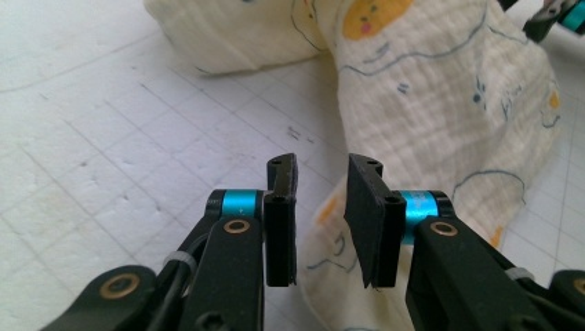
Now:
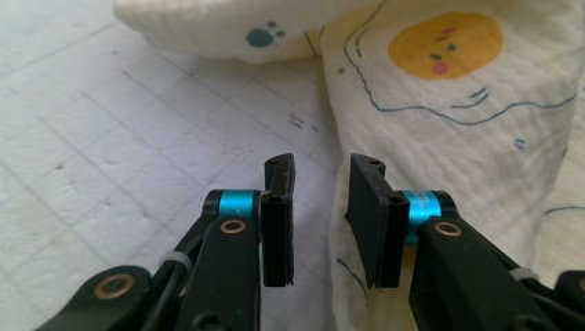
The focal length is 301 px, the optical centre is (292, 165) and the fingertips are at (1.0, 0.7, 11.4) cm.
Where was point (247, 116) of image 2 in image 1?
[250, 127]
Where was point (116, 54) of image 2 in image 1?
[135, 69]
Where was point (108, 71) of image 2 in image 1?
[128, 83]
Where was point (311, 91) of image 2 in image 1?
[306, 108]
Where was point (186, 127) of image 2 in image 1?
[196, 134]
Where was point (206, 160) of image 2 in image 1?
[213, 164]
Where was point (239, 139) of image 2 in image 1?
[243, 147]
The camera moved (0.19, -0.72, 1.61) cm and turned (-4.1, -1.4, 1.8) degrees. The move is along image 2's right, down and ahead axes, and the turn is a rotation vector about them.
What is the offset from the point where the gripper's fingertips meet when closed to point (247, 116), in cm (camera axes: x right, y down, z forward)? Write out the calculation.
In image 1: (250, 127)
Lens distortion: small, but the parallax is too slight for a reliable depth
Estimated depth ~ 13.5 cm
Right of the camera = (x - centre x) * depth / focal length = (247 - 292) * 13.5 / 301 = -2.0 cm
Down from the camera = (y - centre y) * depth / focal length = (116 - 165) * 13.5 / 301 = -2.2 cm
Offset = (right, down, depth) - fingertips = (-2.0, -2.2, 13.5) - (1.0, 0.7, 11.4) = (-3.0, -2.9, 2.1) cm
Between the fingers? no
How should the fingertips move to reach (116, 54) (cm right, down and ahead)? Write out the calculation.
In image 1: (135, 69)
Lens distortion: small
Without the rotation = (135, 69) rotated by (4.1, 1.4, -1.8) degrees = (137, 51)
Parallax in x = 137 - 116 = 21 px
Pixels from centre = 137 - 292 = -155 px
Depth = (focal length * move right - pixels from centre * move ahead) / parallax = (301 * 0.19 - (-155) * 1.61) / 21 = (57.19 - (-249.55)) / 21 = 306.74 / 21 = 14.6 cm
Right of the camera ~ -8.7 cm
Down from the camera ~ -5.5 cm
Offset = (right, down, depth) - fingertips = (-8.7, -5.5, 14.6) - (1.0, 0.7, 11.4) = (-9.7, -6.2, 3.2) cm
Between the fingers? no
